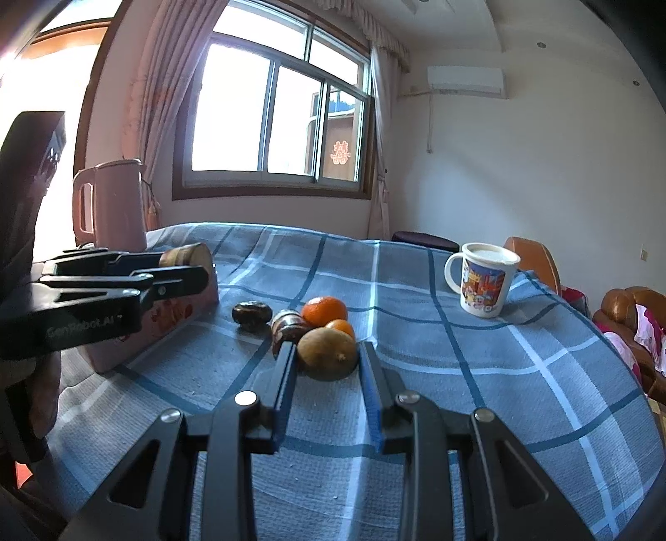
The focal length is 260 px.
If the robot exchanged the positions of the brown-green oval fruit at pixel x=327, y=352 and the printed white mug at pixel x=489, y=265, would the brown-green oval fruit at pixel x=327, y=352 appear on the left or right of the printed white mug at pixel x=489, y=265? right
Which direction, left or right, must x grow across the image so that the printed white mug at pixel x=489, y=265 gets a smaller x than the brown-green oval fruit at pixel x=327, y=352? left
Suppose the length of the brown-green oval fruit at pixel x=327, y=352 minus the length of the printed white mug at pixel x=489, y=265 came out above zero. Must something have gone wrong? yes
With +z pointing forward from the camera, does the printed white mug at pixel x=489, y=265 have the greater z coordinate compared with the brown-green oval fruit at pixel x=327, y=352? yes
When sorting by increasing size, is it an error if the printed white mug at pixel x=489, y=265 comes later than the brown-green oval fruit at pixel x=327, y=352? no
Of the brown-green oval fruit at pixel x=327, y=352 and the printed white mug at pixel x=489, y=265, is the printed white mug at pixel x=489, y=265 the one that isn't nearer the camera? yes
